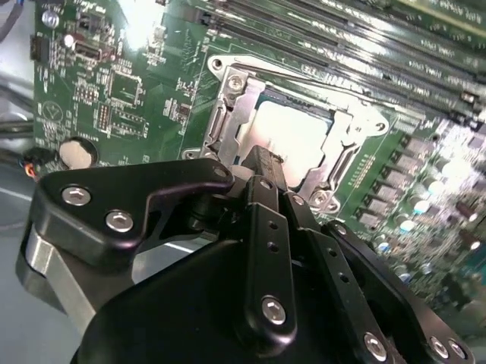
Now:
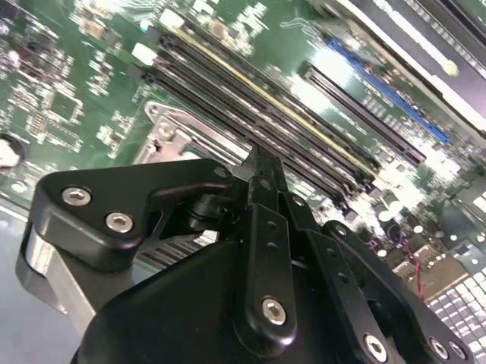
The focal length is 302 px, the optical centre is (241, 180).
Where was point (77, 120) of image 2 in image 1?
[139, 101]
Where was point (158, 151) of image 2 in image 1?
[230, 110]
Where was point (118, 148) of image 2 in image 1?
[187, 121]
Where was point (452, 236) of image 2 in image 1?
out of view
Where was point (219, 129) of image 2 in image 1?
[294, 67]
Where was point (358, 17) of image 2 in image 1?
out of view
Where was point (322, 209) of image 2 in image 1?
[436, 138]
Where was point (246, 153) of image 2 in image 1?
[330, 88]
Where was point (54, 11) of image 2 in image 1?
out of view
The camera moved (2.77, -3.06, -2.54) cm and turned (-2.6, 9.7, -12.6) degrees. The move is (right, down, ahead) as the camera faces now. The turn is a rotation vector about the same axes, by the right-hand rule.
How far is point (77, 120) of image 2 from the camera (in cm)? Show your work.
Same point in image 1: (139, 101)
Lens distortion: small
Without the rotation = (139, 101) rotated by (2.6, -9.7, 12.6) degrees = (100, 52)
Parallax in y = 52 − 120 = -68 px
Pixels from centre = 52 − 180 = -128 px
Depth = (focal length × move down − pixels from centre × move ahead) / parallax = (302 × (-3.06) − (-128) × (-2.54)) / (-68) = (-924.12 − 325.12) / (-68) = -1249.24 / (-68) = 18.4 cm
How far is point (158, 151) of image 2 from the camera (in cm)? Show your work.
Same point in image 1: (230, 110)
Lens distortion: small
Without the rotation = (230, 110) rotated by (2.6, -9.7, 12.6) degrees = (196, 88)
Parallax in y = 88 − 151 = -63 px
Pixels from centre = 88 − 180 = -92 px
Depth = (focal length × move down − pixels from centre × move ahead) / parallax = (302 × (-3.06) − (-92) × (-2.54)) / (-63) = (-924.12 − 233.68) / (-63) = -1157.8 / (-63) = 18.4 cm
